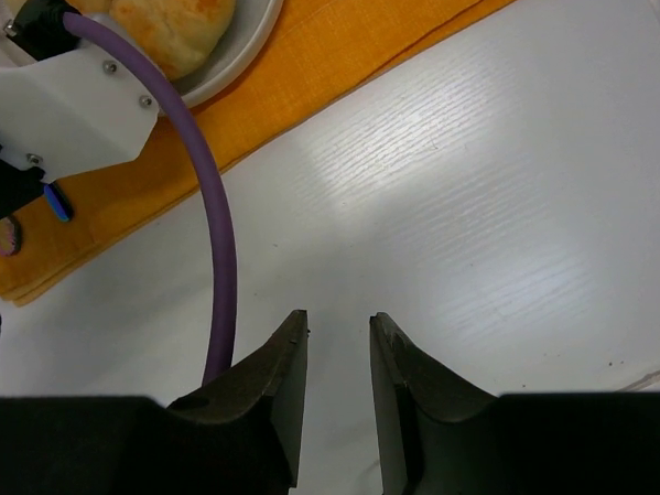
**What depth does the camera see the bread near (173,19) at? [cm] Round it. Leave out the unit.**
22

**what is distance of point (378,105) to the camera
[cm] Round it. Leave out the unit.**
25

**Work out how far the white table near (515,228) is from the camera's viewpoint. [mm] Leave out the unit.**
253

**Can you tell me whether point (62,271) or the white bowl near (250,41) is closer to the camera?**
white bowl near (250,41)

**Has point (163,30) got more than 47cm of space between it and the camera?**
no

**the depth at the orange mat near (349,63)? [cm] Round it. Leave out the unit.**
25

